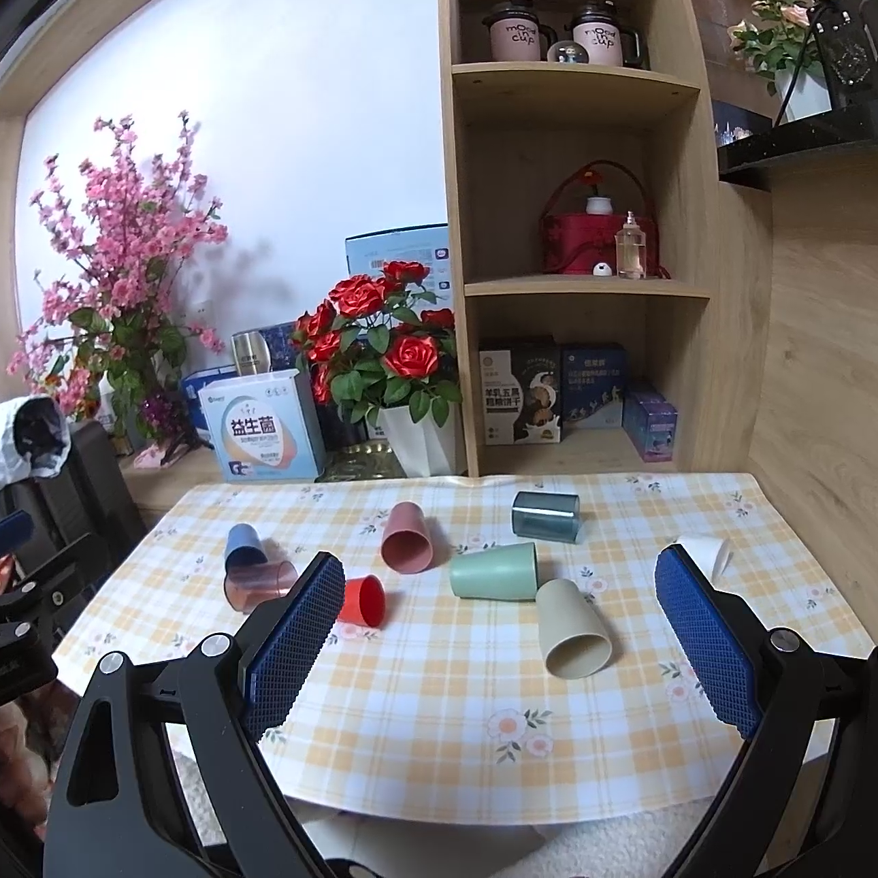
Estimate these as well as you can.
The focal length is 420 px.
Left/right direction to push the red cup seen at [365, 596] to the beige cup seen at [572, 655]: right.
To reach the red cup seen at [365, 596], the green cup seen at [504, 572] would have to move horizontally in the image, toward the left.
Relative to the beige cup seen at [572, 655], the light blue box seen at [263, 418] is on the left in the image.
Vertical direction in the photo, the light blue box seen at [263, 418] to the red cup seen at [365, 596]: down.
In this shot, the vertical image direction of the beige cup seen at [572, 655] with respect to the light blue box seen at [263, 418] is down.
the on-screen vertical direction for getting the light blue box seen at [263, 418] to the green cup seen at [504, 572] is down
